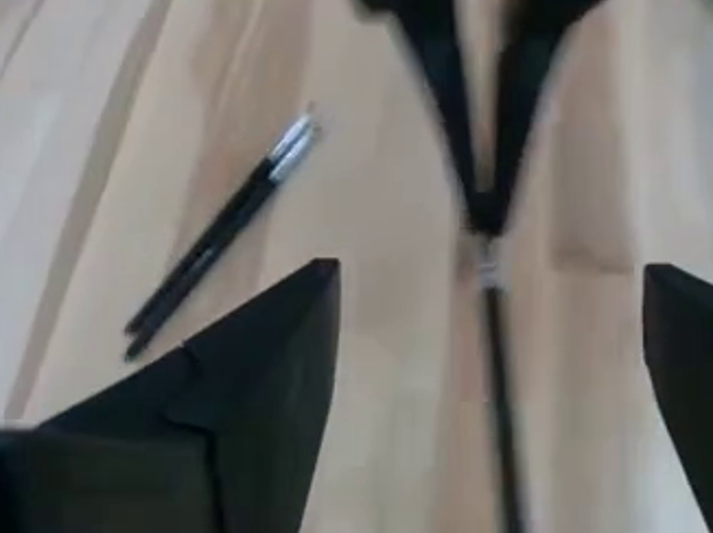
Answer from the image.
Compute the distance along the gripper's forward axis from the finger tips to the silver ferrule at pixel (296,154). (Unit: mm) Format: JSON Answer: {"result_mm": 239}
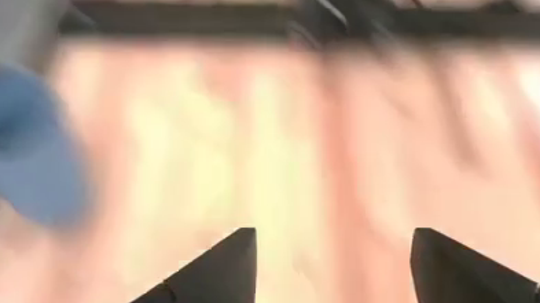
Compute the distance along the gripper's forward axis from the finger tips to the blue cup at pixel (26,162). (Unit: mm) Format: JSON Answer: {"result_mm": 197}
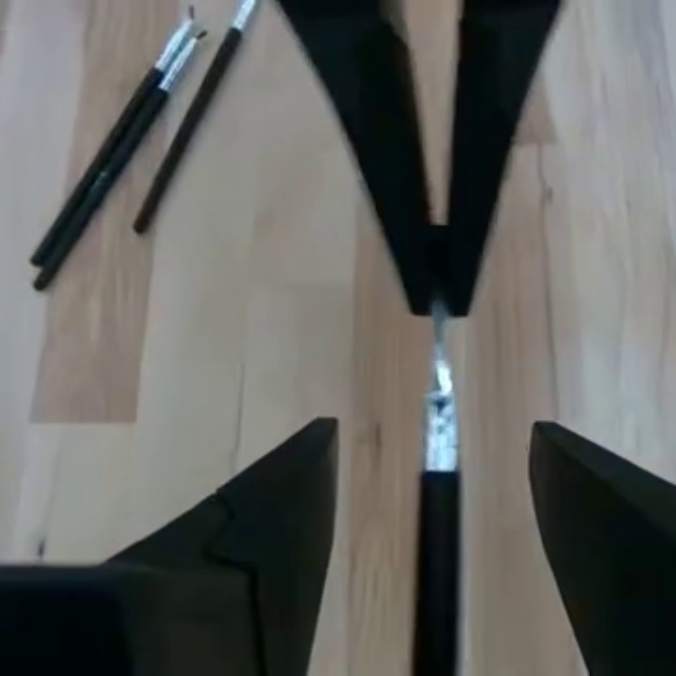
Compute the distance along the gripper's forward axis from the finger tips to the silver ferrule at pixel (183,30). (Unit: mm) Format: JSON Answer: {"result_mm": 221}
